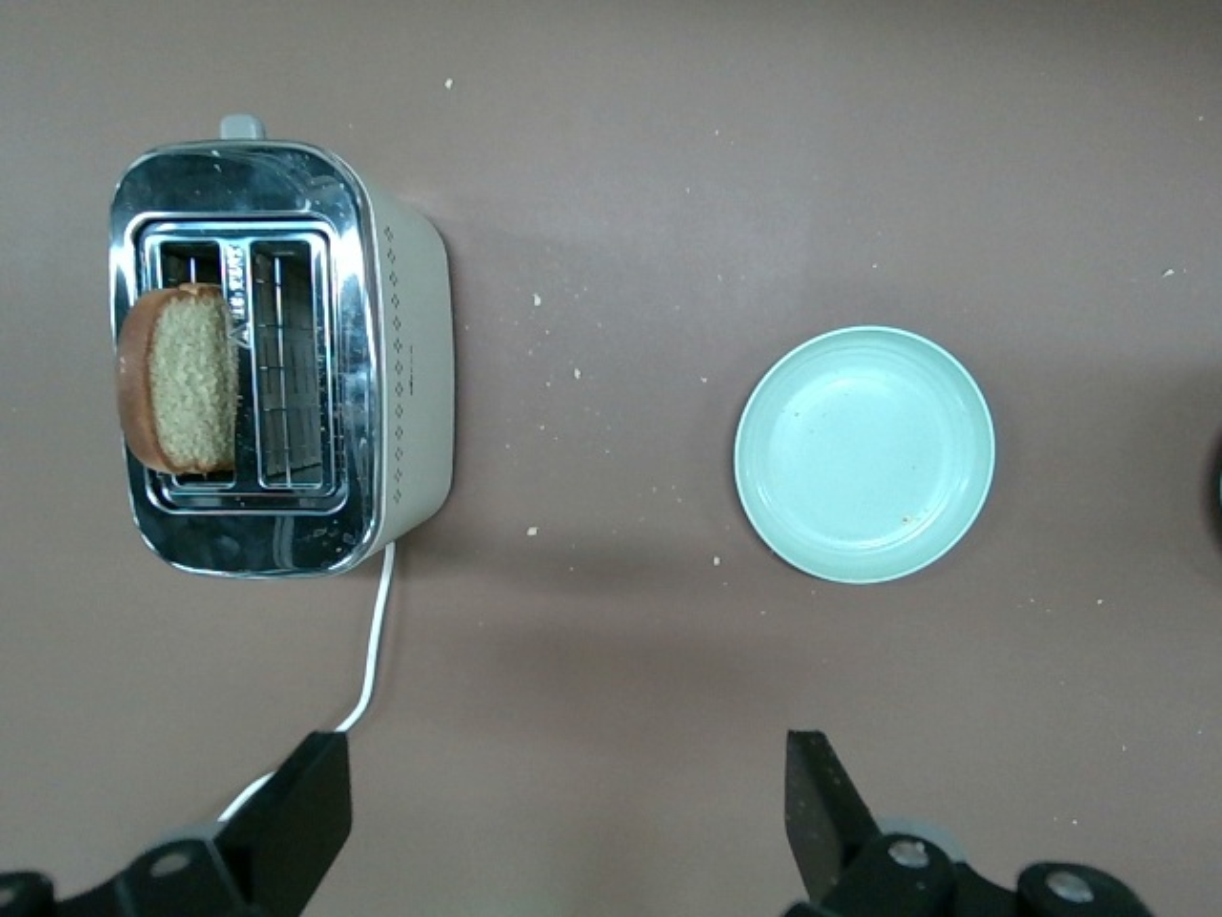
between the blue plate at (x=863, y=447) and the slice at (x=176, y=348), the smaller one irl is the slice.
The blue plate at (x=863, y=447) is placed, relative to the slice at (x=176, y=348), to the right in this shot.
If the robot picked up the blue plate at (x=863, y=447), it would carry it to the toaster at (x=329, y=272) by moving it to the left in the frame.
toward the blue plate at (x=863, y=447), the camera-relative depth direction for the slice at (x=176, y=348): farther
